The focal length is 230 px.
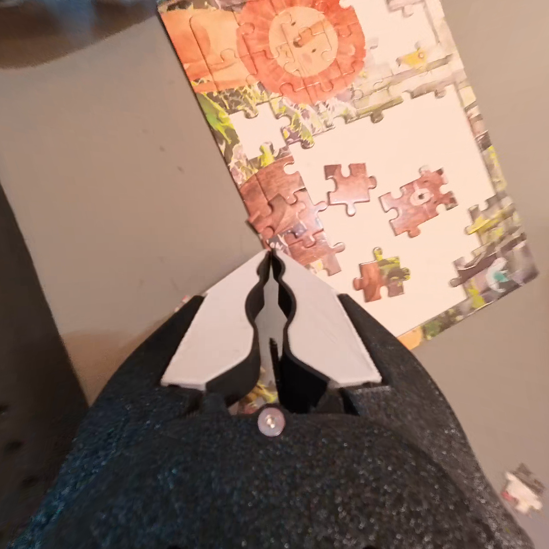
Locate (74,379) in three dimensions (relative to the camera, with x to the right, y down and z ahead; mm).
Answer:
(-127, 67, 146)

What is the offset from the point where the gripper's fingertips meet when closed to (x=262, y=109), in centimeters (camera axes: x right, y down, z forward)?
(-0.8, -10.6, 1.7)

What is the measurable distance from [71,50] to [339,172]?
196 millimetres

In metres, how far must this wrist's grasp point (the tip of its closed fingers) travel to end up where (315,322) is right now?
0.078

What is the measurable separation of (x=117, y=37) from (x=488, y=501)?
27.1 centimetres

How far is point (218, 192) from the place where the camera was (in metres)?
0.165

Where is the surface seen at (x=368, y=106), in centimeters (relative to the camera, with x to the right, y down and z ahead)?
(7.4, -13.2, 18.1)

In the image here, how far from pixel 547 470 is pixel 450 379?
0.439ft

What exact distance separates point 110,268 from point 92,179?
0.194 feet

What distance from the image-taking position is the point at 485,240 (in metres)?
0.198

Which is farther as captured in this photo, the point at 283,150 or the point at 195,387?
the point at 283,150

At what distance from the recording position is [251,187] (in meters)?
0.168

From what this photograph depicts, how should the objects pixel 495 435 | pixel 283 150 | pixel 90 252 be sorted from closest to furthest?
pixel 90 252 → pixel 283 150 → pixel 495 435

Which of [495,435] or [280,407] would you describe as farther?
[495,435]

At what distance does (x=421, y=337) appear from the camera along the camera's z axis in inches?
7.43

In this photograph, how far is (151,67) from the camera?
15.7 centimetres

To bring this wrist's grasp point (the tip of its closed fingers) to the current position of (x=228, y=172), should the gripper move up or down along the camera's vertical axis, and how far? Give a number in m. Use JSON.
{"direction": "up", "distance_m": 0.058}

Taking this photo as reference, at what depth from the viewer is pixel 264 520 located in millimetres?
39

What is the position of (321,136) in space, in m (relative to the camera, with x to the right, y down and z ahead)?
(0.036, -0.106, 0.177)

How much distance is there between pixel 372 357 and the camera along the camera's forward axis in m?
0.070

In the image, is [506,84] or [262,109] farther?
[506,84]

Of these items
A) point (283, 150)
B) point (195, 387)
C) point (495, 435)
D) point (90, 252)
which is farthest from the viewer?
point (495, 435)

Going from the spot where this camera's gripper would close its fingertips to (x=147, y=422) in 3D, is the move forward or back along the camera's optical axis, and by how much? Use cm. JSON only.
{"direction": "back", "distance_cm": 9.7}

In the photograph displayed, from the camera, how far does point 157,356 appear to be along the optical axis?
7.0 centimetres

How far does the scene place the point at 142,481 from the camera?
4.3 cm

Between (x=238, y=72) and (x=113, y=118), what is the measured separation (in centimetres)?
9.3

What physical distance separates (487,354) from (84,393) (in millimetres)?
310
